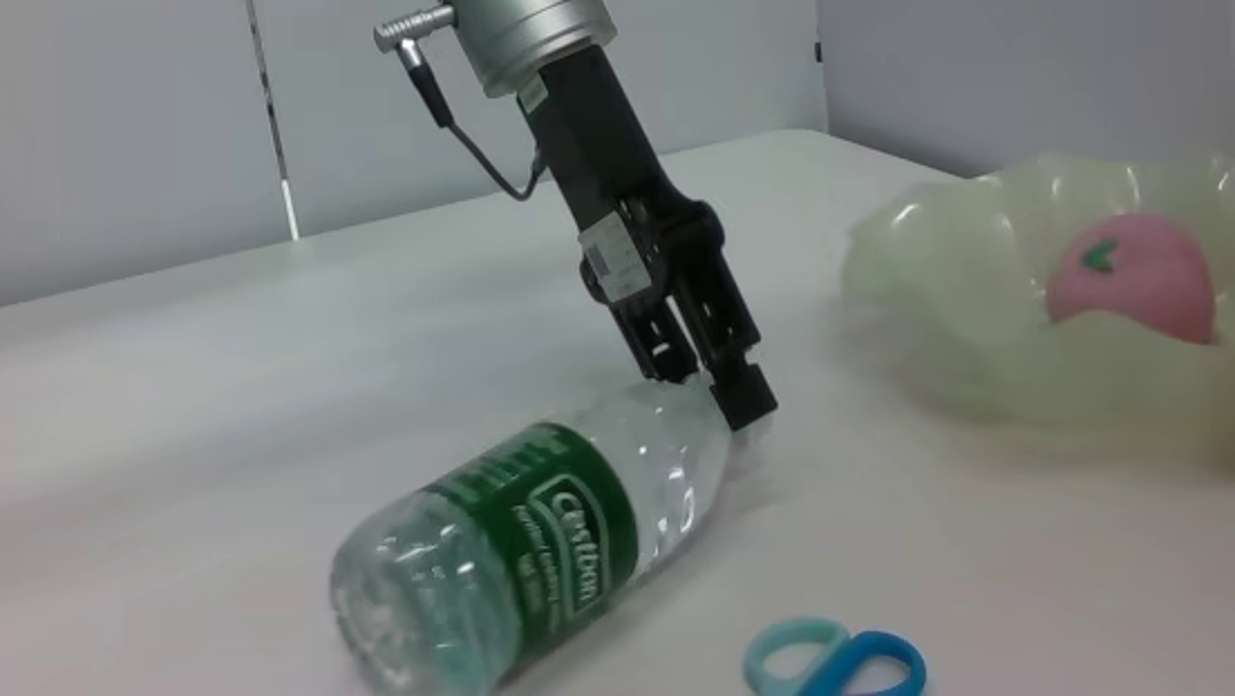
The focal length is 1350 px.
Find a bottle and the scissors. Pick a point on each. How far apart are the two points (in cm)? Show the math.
Bottle: pixel (486, 567), depth: about 39.3 cm
Scissors: pixel (844, 652), depth: about 39.5 cm
Gap across the image: about 10.6 cm
Depth gap = 39.5 - 39.3 = 0.2 cm
Straight-line distance = sqrt(gap across the image^2 + depth gap^2) = sqrt(10.6^2 + 0.2^2) = 10.6 cm
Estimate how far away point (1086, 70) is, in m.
0.728
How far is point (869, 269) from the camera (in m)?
0.588
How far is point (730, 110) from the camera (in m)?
1.009
